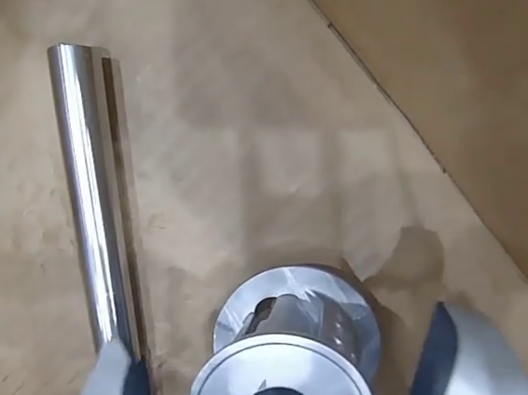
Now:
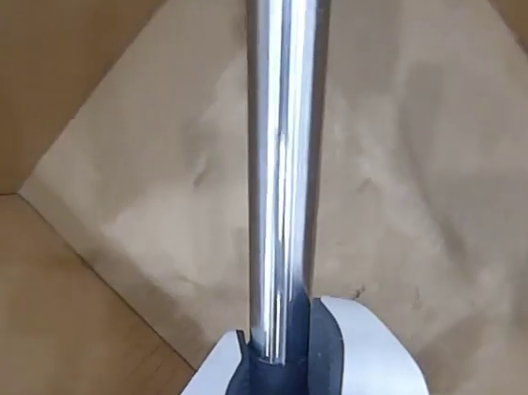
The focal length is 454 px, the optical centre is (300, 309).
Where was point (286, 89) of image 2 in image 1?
moved
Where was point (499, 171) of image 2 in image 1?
[328, 207]
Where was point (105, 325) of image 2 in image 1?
out of view
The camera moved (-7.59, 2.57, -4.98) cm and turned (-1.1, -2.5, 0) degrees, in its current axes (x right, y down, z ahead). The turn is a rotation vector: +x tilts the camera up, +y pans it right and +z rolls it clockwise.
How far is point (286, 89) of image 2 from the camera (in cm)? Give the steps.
In image 1: it moved, so can't triangulate
Depth: about 8.9 cm
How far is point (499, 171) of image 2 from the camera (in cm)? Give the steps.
In image 1: (328, 207)
Lens distortion: small
Corrected for the turn = (328, 207) rotated by (1.1, 2.5, 0) degrees = (348, 197)
Disparity in x = 348 - 499 = -151 px
Pixels from centre = 348 - 300 = 48 px
Depth = (focal length * move right - pixels from centre * move ahead) / disparity = (454 * (-7.59) - 48 * (-4.98)) / (-151) = (-3445.86 - (-239.04)) / (-151) = -3206.82 / (-151) = 21.2 cm
